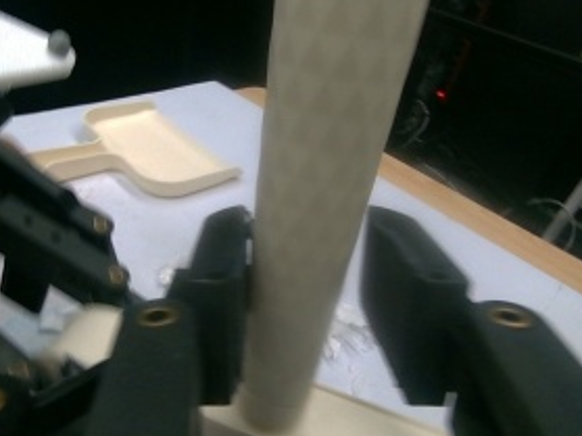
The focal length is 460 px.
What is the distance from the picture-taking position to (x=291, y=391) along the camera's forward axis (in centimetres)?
10.3

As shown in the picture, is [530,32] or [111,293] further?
[530,32]

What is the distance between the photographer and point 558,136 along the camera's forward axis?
5.271 ft

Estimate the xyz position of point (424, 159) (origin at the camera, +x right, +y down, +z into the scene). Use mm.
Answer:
(585, -256, 2033)

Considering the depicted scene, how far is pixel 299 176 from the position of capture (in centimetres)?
7.8

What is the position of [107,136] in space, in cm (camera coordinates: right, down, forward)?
(-19.8, -8.8, 48.2)

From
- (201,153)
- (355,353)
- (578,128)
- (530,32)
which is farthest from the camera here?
(530,32)

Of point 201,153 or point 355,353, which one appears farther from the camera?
point 201,153

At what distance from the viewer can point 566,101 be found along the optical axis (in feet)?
5.145

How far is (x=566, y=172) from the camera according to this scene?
160.1cm

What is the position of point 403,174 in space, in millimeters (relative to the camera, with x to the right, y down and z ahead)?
(142, -55, 582)

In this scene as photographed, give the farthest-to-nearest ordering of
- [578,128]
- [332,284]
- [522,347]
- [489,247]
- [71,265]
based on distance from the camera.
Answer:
[578,128]
[489,247]
[71,265]
[332,284]
[522,347]

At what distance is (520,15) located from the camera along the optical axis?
1690mm

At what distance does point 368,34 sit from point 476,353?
49 millimetres

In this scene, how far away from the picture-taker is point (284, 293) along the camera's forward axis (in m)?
0.089

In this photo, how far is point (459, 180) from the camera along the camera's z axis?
76.29 inches

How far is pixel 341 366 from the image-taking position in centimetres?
30.5

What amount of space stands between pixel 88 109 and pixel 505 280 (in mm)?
459

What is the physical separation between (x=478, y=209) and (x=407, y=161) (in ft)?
4.864

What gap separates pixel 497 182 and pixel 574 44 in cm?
52.7

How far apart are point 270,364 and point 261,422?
0.89 inches

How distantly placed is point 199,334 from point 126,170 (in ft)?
1.251

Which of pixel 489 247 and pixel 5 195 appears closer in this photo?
pixel 5 195
